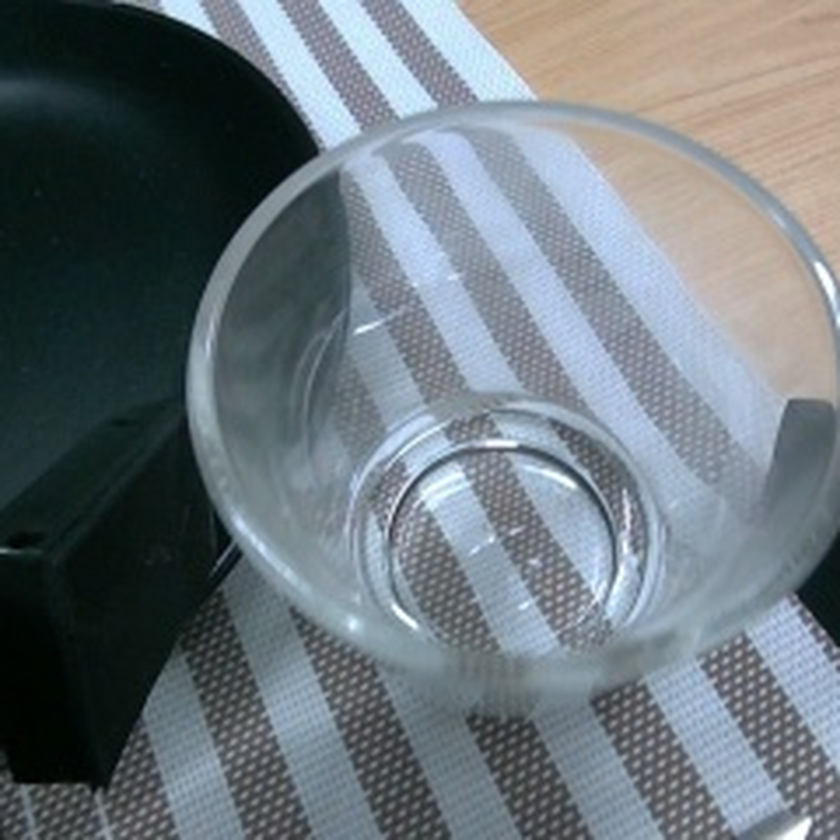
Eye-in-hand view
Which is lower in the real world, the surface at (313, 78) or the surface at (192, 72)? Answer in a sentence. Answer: It's the surface at (313, 78).
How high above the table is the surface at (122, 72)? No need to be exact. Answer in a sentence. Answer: Its height is 2cm.
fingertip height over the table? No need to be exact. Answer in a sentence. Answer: I'd estimate 5cm.
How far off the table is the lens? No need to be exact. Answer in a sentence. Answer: It's 16cm up.
